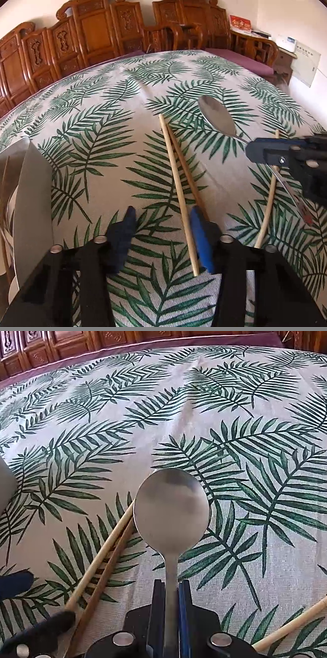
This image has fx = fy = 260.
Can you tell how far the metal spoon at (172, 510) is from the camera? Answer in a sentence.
Seen from the camera, the metal spoon at (172, 510) lies at a depth of 14.6 centimetres.
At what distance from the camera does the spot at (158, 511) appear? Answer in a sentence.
The range from the camera to the spot at (158, 511) is 14.5 centimetres.
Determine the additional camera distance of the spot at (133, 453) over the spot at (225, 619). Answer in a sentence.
Depth-wise, the spot at (133, 453) exceeds the spot at (225, 619) by 12.3 centimetres.
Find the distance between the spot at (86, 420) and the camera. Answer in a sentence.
From where the picture was taken, the spot at (86, 420) is about 33.8 centimetres away.
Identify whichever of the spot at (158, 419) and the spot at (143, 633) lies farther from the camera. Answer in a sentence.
Between the spot at (158, 419) and the spot at (143, 633), the one lying at greater depth is the spot at (158, 419).
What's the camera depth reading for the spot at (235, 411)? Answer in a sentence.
The spot at (235, 411) sits 28.7 centimetres from the camera.
